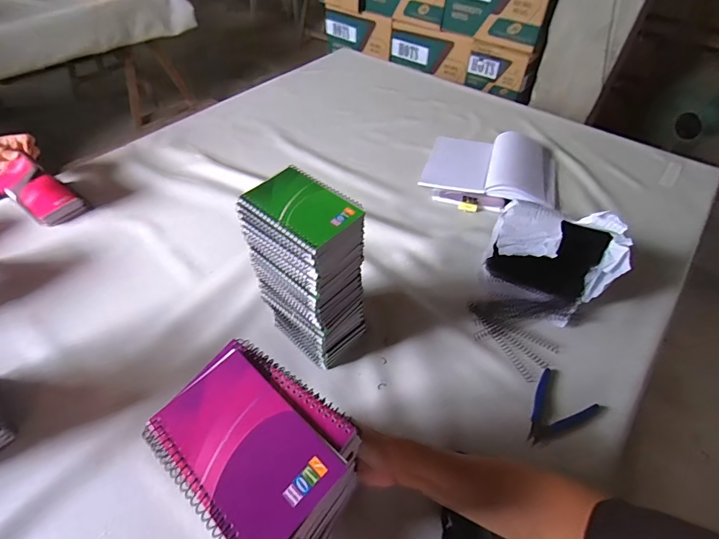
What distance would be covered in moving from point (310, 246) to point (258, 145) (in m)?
0.708

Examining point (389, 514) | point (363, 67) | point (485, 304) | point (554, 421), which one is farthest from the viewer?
point (363, 67)

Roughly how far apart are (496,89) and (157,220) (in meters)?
1.443

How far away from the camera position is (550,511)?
1.125ft

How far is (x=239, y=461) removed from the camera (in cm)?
26.4

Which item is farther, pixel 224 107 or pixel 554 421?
pixel 224 107

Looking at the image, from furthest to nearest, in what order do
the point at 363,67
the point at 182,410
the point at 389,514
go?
the point at 363,67 > the point at 389,514 > the point at 182,410

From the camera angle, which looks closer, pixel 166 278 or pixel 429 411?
pixel 429 411

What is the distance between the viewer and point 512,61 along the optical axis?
1511 millimetres

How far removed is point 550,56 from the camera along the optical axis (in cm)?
146.7

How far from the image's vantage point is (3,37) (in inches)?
58.77

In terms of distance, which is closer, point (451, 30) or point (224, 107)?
point (224, 107)

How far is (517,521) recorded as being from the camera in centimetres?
35.6

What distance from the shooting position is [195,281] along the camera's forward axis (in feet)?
2.345

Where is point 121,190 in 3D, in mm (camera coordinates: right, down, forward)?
(-542, -180, 863)

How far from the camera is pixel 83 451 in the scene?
0.528m

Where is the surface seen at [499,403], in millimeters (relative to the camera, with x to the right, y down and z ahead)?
(206, 199, 562)

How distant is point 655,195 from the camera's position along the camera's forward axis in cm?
91.6

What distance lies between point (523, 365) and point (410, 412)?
19.6cm

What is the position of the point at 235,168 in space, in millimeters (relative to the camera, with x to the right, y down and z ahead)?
(-306, -248, 933)

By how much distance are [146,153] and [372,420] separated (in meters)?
0.848

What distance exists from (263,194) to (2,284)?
0.595 meters

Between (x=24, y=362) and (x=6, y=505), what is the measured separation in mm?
212
